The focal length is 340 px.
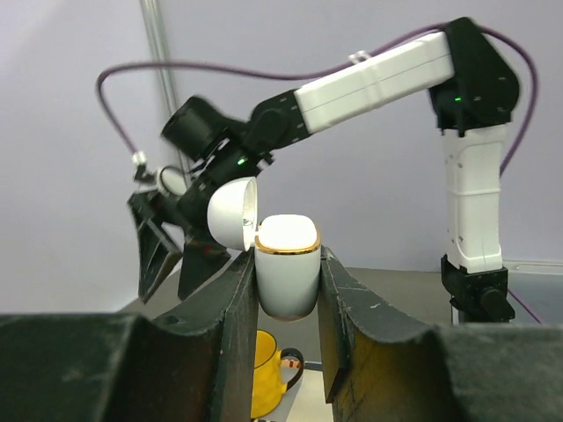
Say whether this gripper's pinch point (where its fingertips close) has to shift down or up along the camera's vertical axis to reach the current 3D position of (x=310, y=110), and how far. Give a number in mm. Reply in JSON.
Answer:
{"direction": "up", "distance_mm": 134}

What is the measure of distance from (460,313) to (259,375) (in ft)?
0.990

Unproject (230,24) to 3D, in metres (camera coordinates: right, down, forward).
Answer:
(-0.137, -0.466, 0.848)

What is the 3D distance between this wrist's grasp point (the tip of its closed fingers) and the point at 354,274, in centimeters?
70.1

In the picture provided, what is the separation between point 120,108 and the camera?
847mm

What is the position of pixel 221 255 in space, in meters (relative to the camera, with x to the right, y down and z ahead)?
(-0.084, 0.057, 0.444)

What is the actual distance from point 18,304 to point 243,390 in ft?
2.461

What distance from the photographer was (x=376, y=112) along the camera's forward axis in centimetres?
77.8

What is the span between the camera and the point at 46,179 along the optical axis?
689 mm

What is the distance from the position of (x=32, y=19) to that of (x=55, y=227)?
0.410 metres

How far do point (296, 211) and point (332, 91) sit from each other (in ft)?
1.868

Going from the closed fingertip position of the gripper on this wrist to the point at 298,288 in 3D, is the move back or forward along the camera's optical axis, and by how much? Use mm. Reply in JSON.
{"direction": "back", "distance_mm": 32}

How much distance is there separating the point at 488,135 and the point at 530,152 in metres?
0.384

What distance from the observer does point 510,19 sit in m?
0.642

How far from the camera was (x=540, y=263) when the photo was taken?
28.93 inches

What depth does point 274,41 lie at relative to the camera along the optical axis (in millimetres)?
820

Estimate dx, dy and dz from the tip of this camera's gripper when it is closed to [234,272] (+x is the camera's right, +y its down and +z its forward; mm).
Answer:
(-18, 1, -37)

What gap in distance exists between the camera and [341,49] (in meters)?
0.768

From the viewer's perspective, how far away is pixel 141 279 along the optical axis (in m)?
0.398

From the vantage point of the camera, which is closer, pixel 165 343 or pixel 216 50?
pixel 165 343

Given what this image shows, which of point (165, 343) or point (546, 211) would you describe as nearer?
point (165, 343)

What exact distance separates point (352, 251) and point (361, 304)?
2.766 ft

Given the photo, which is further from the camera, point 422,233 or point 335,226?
point 335,226

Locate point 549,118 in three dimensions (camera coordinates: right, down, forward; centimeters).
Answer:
(51.4, -18.2, 66.3)

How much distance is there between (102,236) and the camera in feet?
2.626

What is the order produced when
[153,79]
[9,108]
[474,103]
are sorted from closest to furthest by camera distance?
[474,103] < [9,108] < [153,79]

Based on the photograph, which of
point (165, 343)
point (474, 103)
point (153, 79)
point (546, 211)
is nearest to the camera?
point (165, 343)
